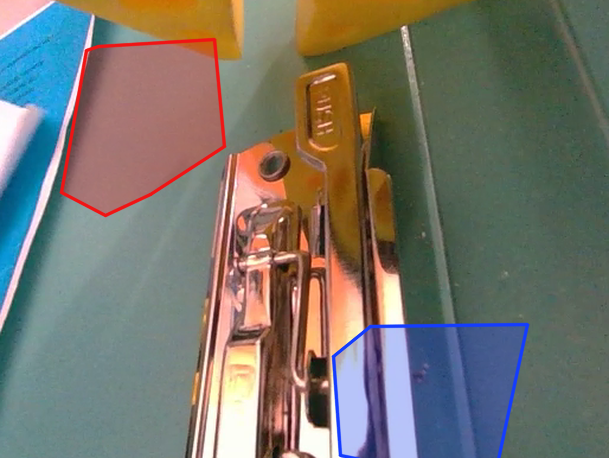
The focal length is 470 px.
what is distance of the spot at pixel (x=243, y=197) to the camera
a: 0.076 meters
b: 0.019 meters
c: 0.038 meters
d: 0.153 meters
a
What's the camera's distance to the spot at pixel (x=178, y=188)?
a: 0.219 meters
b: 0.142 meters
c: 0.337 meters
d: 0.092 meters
d
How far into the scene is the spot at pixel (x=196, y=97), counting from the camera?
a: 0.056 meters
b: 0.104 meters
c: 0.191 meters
b
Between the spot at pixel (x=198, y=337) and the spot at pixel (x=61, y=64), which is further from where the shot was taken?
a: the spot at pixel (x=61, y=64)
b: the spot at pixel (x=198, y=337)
a
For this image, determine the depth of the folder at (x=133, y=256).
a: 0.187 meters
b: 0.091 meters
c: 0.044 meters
b
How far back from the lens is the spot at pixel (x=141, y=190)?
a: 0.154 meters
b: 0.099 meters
b
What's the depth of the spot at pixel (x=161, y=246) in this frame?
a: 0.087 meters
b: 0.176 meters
a
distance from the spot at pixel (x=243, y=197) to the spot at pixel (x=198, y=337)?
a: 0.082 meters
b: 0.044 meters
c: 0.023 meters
c
